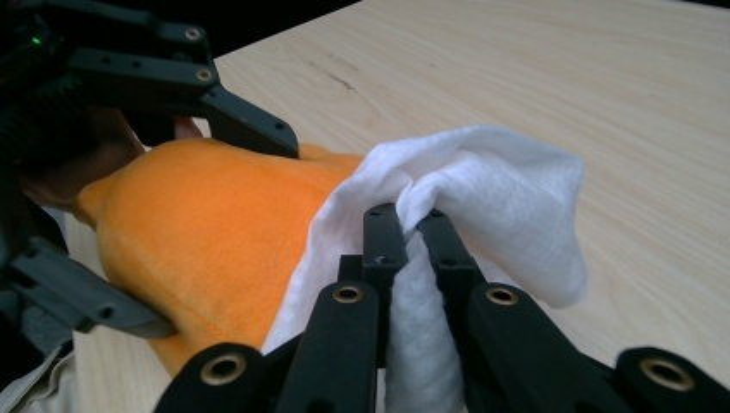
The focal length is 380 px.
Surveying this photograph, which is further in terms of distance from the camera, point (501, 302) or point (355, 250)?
point (355, 250)

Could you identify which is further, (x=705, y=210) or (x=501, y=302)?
(x=705, y=210)

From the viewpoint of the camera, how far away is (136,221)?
12.8cm

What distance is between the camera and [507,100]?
0.311 meters

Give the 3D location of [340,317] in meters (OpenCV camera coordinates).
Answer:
(-0.004, 0.019, 0.062)

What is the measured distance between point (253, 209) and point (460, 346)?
0.212ft

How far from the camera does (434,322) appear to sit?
71 mm

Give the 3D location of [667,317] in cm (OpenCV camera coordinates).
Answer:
(14.0, 5.1, 17.2)

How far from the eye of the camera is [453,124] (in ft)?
0.976

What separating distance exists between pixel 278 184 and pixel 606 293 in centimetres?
17.0

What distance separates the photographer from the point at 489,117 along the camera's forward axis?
29.7cm

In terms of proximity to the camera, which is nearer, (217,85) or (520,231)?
(520,231)

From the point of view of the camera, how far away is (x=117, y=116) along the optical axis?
15.1 centimetres

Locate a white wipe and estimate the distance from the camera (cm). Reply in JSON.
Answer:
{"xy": [481, 184], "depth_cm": 9.6}

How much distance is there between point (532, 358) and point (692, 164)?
0.262m

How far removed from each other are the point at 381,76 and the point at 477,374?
34.4 centimetres

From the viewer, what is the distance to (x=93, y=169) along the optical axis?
149 mm

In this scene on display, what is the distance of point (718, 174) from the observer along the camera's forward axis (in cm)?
22.5
